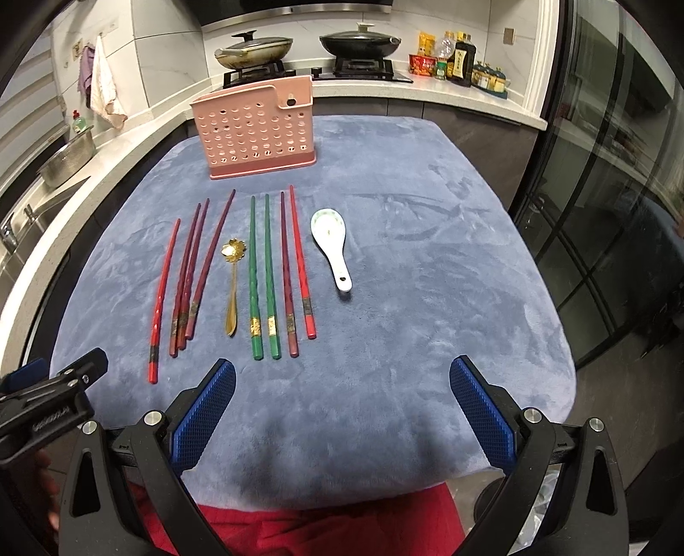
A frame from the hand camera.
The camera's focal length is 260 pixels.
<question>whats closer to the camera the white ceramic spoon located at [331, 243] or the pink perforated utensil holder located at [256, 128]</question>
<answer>The white ceramic spoon.</answer>
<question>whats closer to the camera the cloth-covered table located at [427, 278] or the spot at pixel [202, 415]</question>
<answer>The spot at pixel [202, 415].</answer>
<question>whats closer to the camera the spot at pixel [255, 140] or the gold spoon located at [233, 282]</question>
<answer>The gold spoon located at [233, 282].</answer>
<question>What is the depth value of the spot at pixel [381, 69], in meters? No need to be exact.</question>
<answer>0.76 m.</answer>
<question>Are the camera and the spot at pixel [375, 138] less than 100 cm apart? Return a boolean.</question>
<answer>True</answer>
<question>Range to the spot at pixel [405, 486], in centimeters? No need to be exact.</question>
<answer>15 cm.</answer>
